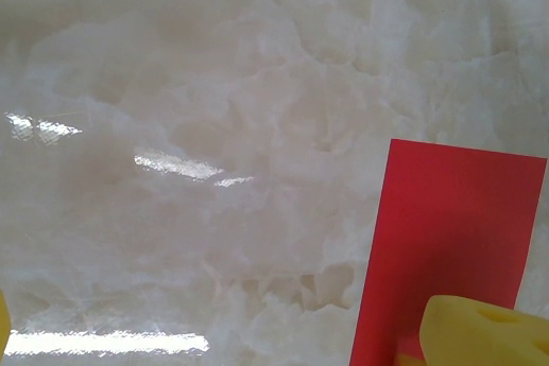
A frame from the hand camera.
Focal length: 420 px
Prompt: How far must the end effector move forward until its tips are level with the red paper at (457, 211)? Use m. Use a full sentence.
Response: Looking down the gripper's axis, the fingertips are behind the red paper at (457, 211) by 0.163 m.

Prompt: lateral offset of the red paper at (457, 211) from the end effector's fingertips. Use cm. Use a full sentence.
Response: I need to move sideways to line up with the red paper at (457, 211), and the move is 15.9 cm right.

